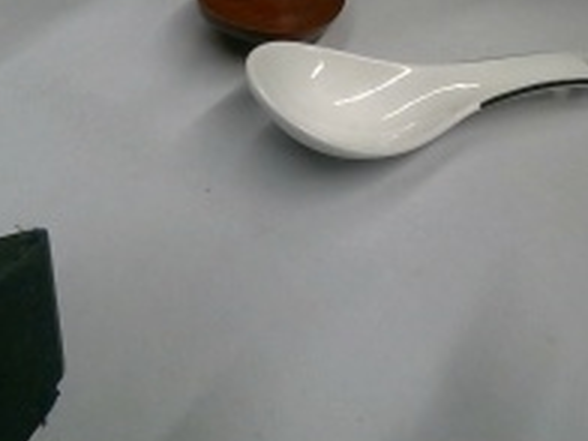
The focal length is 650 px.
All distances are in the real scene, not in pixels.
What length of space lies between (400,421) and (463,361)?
0.070 feet

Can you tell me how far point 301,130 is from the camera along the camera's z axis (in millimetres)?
153

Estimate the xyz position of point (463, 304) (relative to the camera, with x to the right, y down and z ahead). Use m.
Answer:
(0.040, 0.020, 0.154)

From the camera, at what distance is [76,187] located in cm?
16.0

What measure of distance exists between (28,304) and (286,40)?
0.13m

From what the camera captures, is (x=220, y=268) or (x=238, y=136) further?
(x=238, y=136)

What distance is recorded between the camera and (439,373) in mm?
142

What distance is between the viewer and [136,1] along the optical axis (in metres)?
0.21

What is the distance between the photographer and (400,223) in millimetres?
167

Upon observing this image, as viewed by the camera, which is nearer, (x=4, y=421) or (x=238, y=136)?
(x=4, y=421)

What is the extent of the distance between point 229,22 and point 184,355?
95mm

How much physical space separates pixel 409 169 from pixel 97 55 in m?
0.10

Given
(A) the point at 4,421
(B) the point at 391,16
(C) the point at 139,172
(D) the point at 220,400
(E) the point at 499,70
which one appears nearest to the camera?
(A) the point at 4,421

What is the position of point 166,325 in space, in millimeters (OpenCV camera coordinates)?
(-27, 22, 141)

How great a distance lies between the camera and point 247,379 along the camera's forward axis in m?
0.14

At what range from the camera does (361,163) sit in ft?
0.58

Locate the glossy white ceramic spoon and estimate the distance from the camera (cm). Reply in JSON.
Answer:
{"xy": [403, 100], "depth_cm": 17.7}

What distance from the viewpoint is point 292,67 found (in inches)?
6.64
